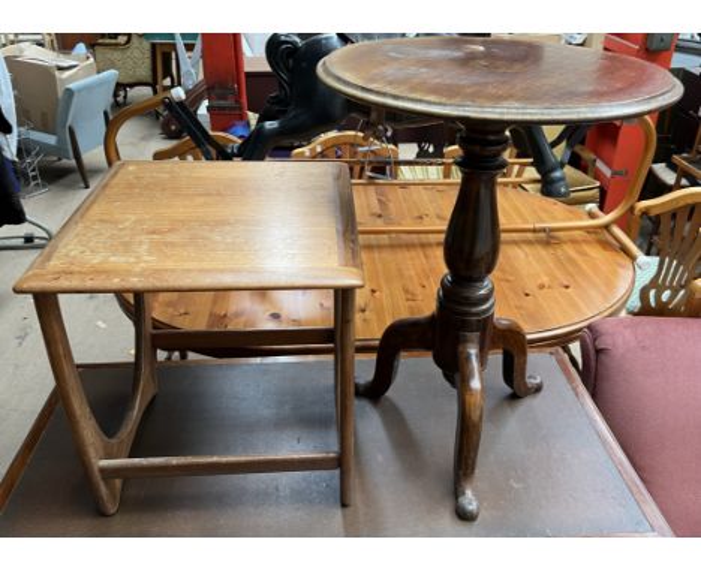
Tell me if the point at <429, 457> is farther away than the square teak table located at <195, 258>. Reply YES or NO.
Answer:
YES
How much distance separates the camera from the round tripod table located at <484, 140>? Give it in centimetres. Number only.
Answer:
120.7
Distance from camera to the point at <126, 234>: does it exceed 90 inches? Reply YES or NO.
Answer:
NO
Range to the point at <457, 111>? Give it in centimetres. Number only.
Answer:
105.0
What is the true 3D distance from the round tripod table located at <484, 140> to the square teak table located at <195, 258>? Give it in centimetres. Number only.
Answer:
43.5
